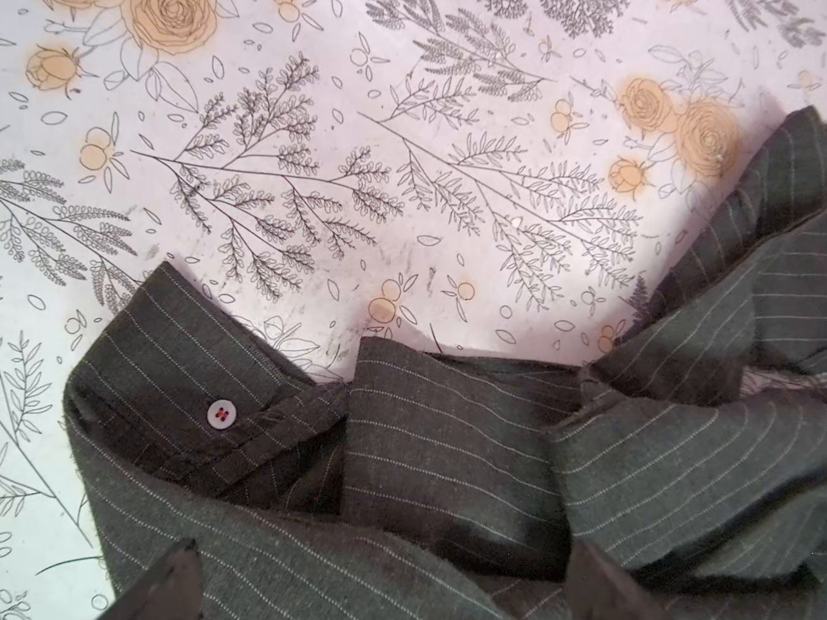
If one arm comes in from the left edge of the photo and another from the right, which arm is nearer to the button at x=222, y=414, left or right?
=> left
If the gripper's lateral error is its position minus the button at x=222, y=414's, with leftward positive in the camera view, is that error negative or positive?
=> negative
